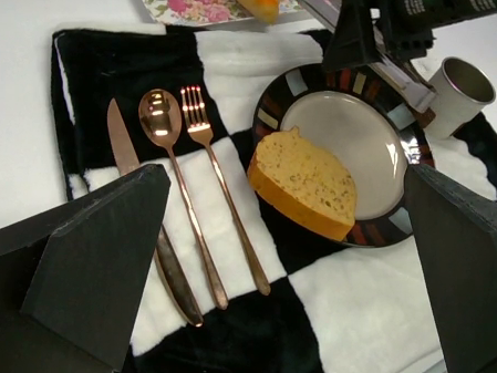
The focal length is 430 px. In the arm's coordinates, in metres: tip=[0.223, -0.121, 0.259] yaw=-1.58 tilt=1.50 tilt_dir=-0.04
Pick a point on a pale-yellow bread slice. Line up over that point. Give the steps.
Pale-yellow bread slice: at (299, 177)
Going straight down, the gripper lands at: (172, 313)
Offset right in the image: about 0.089 m
Offset up in the image: about 0.117 m
Image right, in the arm's axes = (cos(yaw), sin(yaw)) = (cos(-1.58), sin(-1.58)) = (-0.009, -1.000)
Image up, in the arm's axes = (-sin(yaw), cos(yaw)) = (1.000, -0.009)
Move = offset right * image right + offset up * image up = 0.089 * (-0.009, -1.000) + 0.117 * (1.000, -0.009) = (0.116, -0.090) m
Target = tip + move = (0.223, -0.121) + (0.116, -0.090) = (0.339, -0.211) m
Distance to move = sqrt(0.116^2 + (-0.090)^2) = 0.147 m
Lined up already (within 0.02 m)? 0.147 >= 0.02, so no
